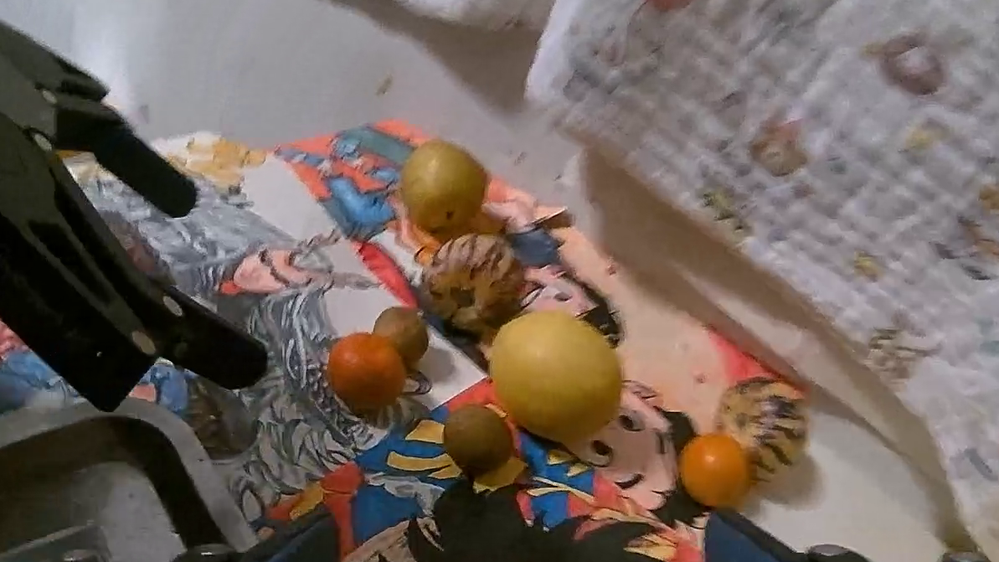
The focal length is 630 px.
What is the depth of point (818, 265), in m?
0.318
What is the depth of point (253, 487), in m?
0.217
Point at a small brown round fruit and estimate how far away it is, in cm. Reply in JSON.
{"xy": [476, 437], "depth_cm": 25.8}
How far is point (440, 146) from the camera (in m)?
0.372
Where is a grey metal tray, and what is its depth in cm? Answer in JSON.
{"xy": [76, 467], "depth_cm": 18.7}
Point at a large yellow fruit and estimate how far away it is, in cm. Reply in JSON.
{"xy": [555, 373], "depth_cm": 26.6}
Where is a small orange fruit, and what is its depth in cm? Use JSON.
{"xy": [713, 463], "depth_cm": 28.5}
